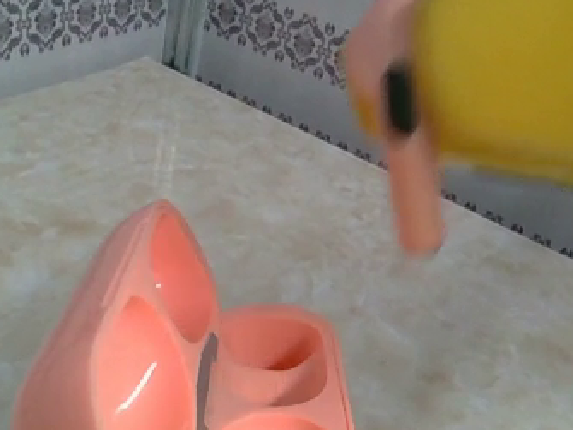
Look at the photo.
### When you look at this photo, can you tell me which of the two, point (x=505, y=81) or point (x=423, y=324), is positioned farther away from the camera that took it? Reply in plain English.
It's point (x=423, y=324).

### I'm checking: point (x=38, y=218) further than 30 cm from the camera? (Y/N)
Y

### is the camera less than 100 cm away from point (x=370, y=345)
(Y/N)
Y

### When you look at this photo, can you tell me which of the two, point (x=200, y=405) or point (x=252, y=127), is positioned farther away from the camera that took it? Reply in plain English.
Point (x=252, y=127) is the farther one.

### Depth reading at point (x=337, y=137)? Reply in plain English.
I'd estimate 88.0 cm.

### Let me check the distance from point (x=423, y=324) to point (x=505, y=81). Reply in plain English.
50.2 cm

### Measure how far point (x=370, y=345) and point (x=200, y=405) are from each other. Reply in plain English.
About 44.5 cm.

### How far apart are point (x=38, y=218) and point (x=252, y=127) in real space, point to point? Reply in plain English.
~30.5 cm

